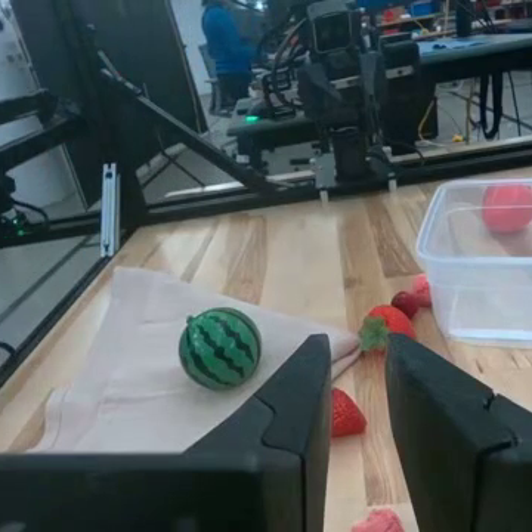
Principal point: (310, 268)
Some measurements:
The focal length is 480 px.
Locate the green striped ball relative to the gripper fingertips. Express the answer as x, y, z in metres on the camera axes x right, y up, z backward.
-0.078, -0.035, -0.241
